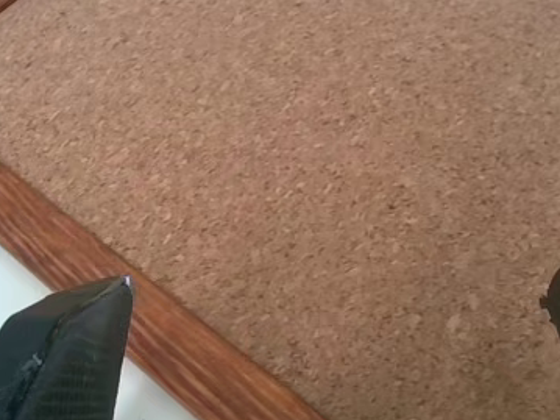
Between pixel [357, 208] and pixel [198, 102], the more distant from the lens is pixel [198, 102].
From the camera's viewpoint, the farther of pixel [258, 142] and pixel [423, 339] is pixel [258, 142].
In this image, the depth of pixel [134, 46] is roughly 0.21 meters.
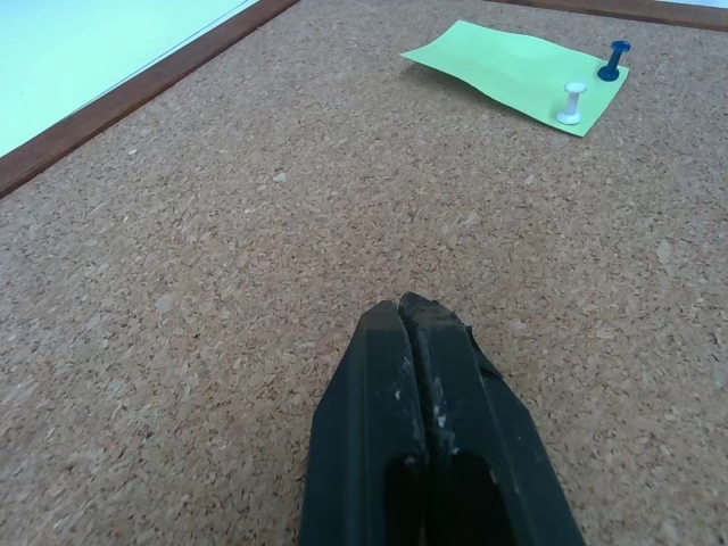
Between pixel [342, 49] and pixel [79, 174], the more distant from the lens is pixel [342, 49].
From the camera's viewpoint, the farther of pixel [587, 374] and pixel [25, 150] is pixel [25, 150].
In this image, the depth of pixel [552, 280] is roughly 0.11 meters.
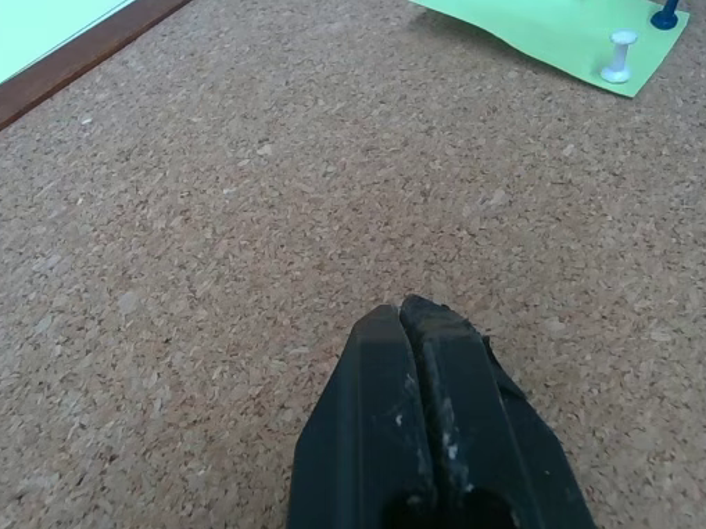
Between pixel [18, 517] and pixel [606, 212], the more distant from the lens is pixel [606, 212].
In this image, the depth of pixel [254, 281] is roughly 0.12 meters.
